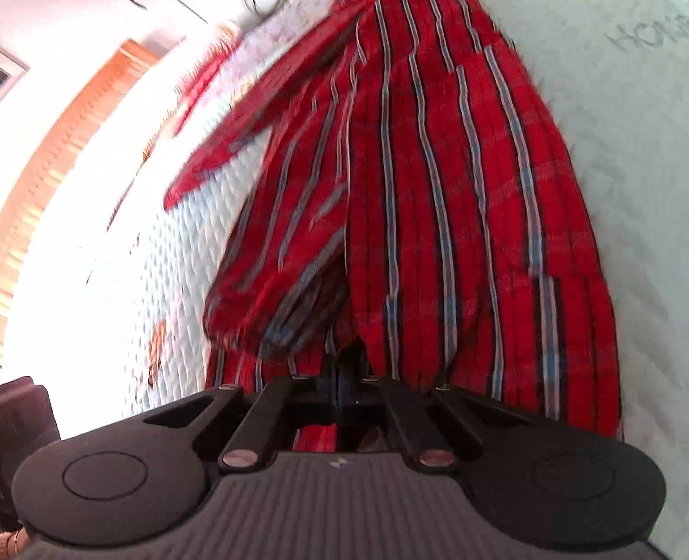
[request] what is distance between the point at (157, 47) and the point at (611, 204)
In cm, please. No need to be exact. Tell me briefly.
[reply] Somewhere around 234 centimetres.
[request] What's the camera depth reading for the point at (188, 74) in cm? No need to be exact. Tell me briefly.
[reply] Estimated at 98 centimetres.
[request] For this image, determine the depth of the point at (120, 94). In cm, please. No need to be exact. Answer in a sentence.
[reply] It's about 114 centimetres away.
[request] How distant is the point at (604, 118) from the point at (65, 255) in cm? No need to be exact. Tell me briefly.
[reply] About 107 centimetres apart.
